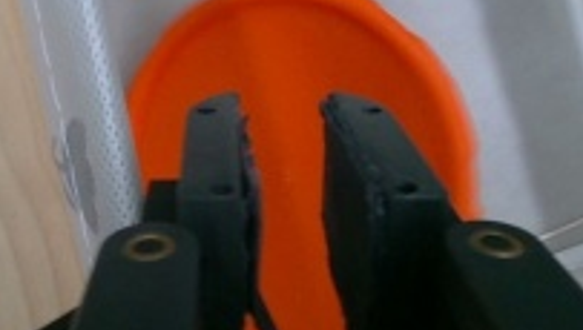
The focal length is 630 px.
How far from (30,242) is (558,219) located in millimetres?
265

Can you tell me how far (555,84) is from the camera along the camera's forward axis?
34.4 cm

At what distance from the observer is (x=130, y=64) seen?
0.903 ft

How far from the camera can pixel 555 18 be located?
344mm

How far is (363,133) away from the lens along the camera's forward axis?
0.094 metres

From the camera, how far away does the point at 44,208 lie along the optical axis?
0.264 metres

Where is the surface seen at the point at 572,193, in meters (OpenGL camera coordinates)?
(0.148, -0.014, -0.348)

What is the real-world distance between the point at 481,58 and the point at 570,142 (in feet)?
0.220

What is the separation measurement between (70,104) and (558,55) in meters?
0.312

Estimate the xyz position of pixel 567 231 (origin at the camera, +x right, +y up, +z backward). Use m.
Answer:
(0.143, -0.033, -0.347)

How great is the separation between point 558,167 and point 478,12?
93mm

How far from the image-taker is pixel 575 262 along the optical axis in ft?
1.139

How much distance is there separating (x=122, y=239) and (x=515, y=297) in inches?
1.64

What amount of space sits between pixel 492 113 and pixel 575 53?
0.200 feet

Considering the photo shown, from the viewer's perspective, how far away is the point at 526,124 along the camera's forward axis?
1.116 ft

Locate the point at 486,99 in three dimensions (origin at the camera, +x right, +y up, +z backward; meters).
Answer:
(0.100, 0.035, -0.333)

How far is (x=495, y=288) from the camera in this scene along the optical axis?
0.066m

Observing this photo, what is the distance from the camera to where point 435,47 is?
32.4cm
